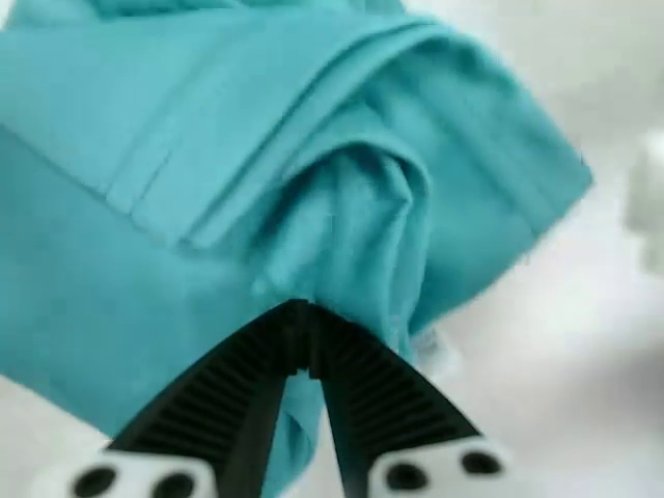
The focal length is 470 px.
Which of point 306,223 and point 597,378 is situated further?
point 597,378

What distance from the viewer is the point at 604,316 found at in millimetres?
166

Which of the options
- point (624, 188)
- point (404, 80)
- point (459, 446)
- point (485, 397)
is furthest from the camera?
point (485, 397)

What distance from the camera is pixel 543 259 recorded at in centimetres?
15.6

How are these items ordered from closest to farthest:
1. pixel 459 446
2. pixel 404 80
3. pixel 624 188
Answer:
pixel 459 446, pixel 404 80, pixel 624 188

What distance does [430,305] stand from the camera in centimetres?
13.5

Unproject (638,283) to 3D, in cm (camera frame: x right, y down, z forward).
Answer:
(10.4, 1.2, 16.0)

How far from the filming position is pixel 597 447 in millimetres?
192

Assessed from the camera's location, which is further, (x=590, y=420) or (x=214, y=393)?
(x=590, y=420)

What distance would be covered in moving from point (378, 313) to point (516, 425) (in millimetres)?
104

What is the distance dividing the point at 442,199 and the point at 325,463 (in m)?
0.13

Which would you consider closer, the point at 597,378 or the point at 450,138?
the point at 450,138

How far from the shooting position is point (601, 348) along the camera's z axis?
6.74 inches

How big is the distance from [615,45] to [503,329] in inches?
3.74

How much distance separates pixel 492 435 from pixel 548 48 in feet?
0.47

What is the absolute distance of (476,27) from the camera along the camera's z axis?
0.13 meters

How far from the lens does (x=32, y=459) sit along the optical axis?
0.648 feet

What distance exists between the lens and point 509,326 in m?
0.17

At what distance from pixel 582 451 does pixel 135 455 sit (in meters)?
0.19

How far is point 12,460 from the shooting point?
0.20 m

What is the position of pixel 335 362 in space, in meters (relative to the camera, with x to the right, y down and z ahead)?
(0.001, 0.025, 0.104)

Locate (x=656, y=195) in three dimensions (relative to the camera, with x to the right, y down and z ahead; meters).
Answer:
(0.101, -0.017, 0.147)

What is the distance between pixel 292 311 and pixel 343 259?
20mm
